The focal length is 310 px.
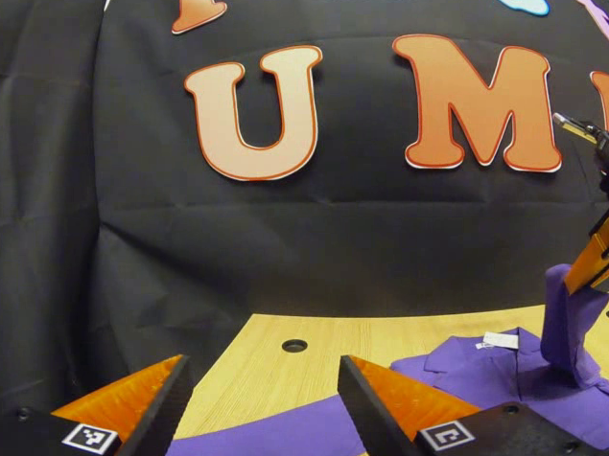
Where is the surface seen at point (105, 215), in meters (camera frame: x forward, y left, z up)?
(0.775, 0.586, 0.047)

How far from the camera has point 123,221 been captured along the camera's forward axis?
775 mm

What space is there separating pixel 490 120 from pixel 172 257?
0.88 metres

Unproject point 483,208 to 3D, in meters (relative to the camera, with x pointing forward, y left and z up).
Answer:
(0.599, -0.401, 0.050)

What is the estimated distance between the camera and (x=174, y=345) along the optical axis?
0.80m

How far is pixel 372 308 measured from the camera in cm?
75.8

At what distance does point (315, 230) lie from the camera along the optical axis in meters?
0.70

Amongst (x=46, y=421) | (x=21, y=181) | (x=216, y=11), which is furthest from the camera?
(x=216, y=11)

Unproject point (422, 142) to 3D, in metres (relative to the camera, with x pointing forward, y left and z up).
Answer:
(0.576, -0.246, 0.197)

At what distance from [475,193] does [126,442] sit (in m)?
0.70

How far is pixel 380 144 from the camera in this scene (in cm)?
60.3

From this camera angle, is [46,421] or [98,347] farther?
[98,347]

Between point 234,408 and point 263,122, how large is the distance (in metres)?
0.65

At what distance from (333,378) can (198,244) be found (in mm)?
505

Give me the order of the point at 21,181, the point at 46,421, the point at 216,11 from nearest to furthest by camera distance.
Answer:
1. the point at 46,421
2. the point at 21,181
3. the point at 216,11

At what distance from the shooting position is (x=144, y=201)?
75.6cm

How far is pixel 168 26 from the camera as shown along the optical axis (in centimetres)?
61.9

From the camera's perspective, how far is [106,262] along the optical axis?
76.6 centimetres

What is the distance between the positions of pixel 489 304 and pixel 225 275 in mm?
727

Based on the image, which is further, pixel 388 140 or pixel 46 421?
pixel 388 140

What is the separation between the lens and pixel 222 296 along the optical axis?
824 mm

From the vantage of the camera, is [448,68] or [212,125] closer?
[448,68]

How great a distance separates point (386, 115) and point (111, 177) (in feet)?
2.45
